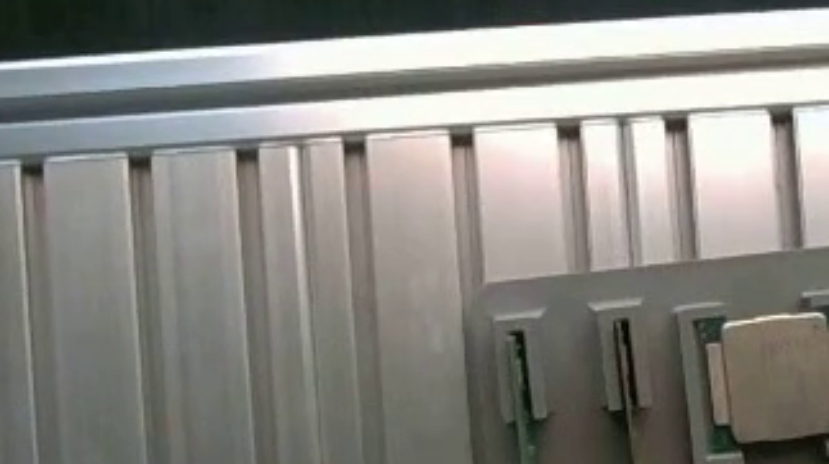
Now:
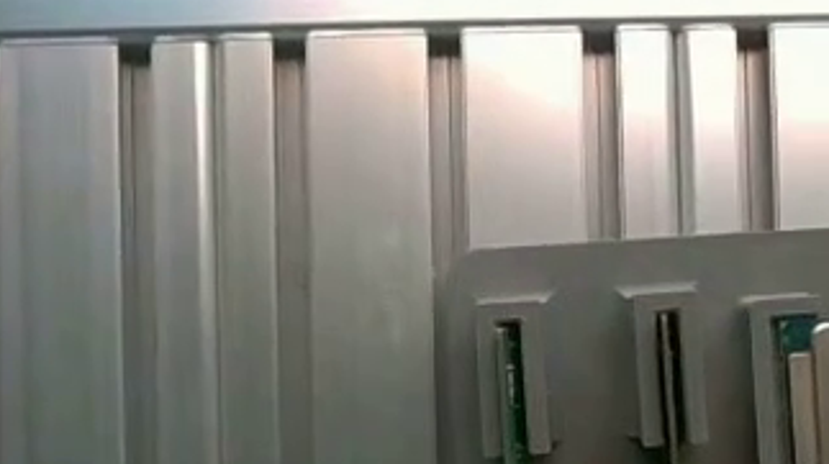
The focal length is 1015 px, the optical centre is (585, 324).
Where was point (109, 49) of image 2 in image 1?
[229, 154]
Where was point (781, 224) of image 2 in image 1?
[701, 251]
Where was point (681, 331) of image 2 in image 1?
[631, 334]
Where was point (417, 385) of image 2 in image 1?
[453, 378]
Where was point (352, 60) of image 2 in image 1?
[398, 153]
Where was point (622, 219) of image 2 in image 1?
[590, 254]
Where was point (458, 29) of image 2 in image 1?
[470, 129]
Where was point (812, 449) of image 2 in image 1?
[725, 409]
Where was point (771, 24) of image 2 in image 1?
[688, 115]
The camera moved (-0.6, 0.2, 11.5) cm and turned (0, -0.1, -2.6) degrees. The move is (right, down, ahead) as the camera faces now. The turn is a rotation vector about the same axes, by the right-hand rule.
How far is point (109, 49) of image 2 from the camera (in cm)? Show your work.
In image 1: (229, 154)
Lens distortion: small
Without the rotation = (229, 154) rotated by (0, 0.1, 2.6) degrees = (239, 138)
Disparity in x = 239 - 109 = 130 px
Pixels from centre = 239 - 585 = -346 px
Depth = (focal length · move right - pixels from centre · move ahead) / disparity = (1015 · (-0.6) - (-346) · 11.5) / 130 = (-609 - (-3979)) / 130 = 3370 / 130 = 25.9 cm
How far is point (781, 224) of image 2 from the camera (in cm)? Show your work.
In image 1: (701, 251)
Lens distortion: small
Without the rotation = (701, 251) rotated by (0, 0.1, 2.6) degrees = (706, 256)
Disparity in x = 706 - 781 = -75 px
Pixels from centre = 706 - 585 = 121 px
Depth = (focal length · move right - pixels from centre · move ahead) / disparity = (1015 · (-0.6) - 121 · 11.5) / (-75) = (-609 - 1391.5) / (-75) = -2000.5 / (-75) = 26.7 cm
